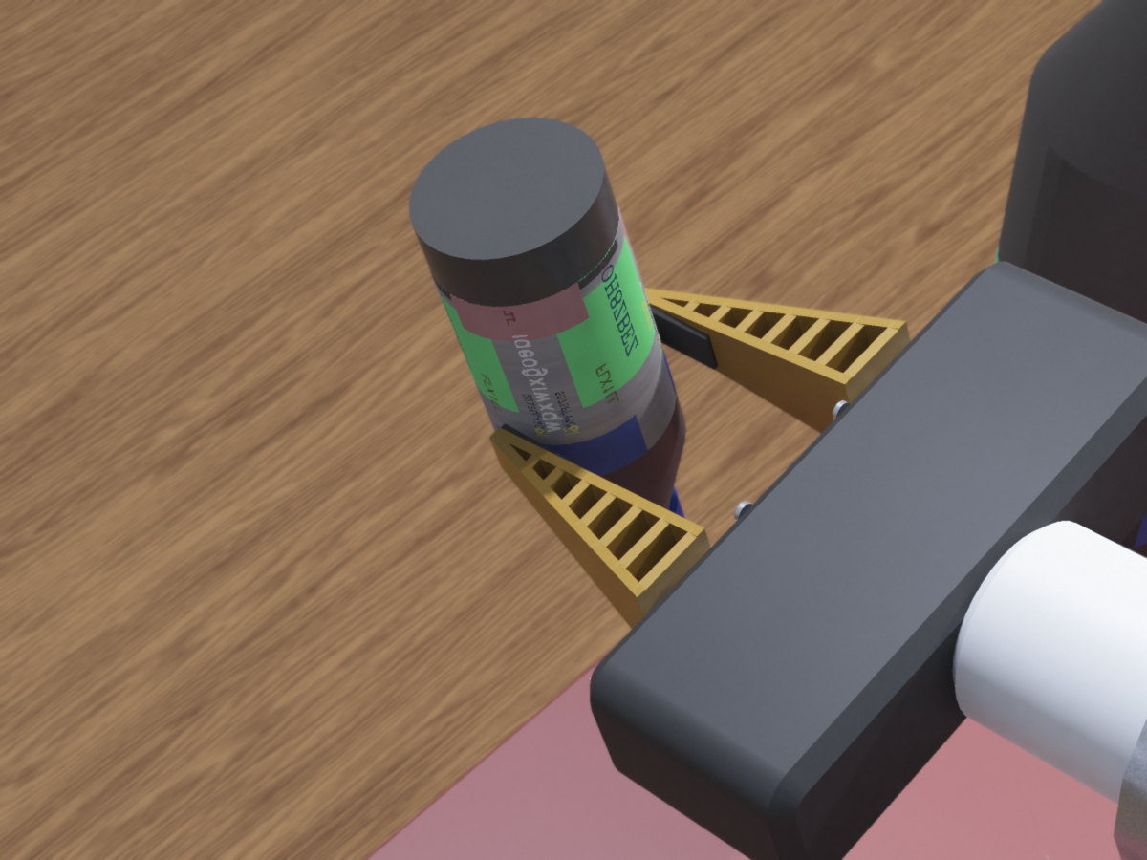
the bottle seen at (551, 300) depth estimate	1.8 ft
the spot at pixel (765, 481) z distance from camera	6.4 ft
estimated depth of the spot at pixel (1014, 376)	1.8 ft
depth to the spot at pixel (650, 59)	7.4 ft
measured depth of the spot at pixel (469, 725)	6.0 ft
